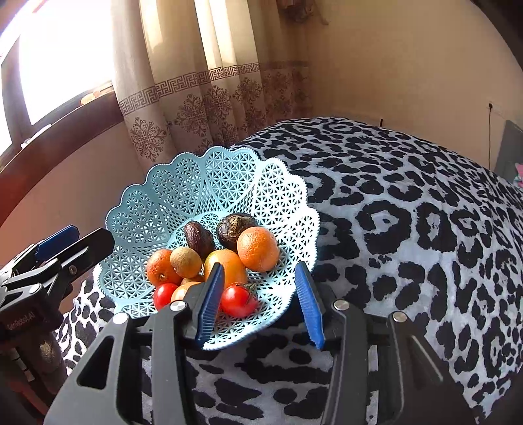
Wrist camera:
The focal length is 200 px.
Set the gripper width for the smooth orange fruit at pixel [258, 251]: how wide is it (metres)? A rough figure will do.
0.03 metres wide.

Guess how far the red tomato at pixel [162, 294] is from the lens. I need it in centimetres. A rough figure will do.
Around 14 centimetres.

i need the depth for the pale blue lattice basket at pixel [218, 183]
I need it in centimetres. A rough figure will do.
It's 25 centimetres away.

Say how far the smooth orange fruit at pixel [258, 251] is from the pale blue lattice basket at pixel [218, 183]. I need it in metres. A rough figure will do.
I'd say 0.12 metres.

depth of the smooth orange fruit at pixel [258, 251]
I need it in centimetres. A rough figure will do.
16 centimetres from the camera.

